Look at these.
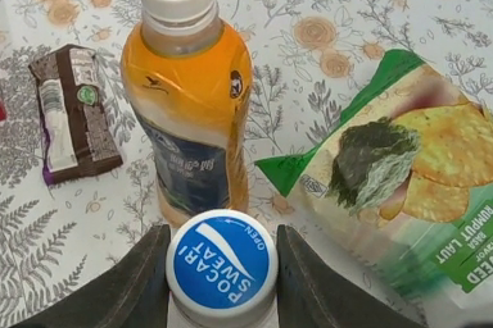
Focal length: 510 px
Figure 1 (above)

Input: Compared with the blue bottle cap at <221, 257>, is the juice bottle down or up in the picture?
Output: up
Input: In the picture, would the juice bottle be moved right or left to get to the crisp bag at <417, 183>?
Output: right
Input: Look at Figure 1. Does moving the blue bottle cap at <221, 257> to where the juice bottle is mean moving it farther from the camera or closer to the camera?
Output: farther
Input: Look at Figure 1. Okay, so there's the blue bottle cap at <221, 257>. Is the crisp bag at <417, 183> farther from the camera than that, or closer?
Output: farther
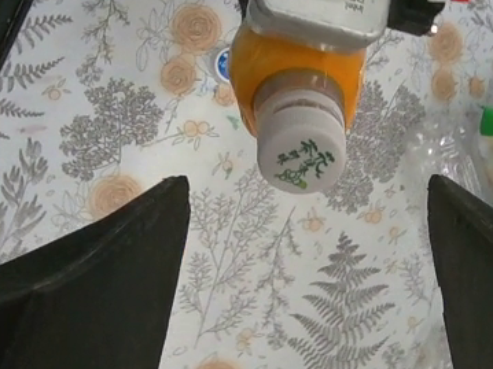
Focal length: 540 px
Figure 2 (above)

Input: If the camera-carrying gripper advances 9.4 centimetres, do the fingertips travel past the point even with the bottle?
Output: yep
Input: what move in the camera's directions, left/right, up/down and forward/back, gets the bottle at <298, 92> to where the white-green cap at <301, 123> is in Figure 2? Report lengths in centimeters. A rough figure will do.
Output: right 0 centimetres, down 1 centimetre, back 1 centimetre
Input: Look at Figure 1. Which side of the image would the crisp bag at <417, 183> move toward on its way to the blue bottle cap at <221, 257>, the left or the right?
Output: left
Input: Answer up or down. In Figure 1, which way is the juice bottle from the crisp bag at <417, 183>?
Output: up
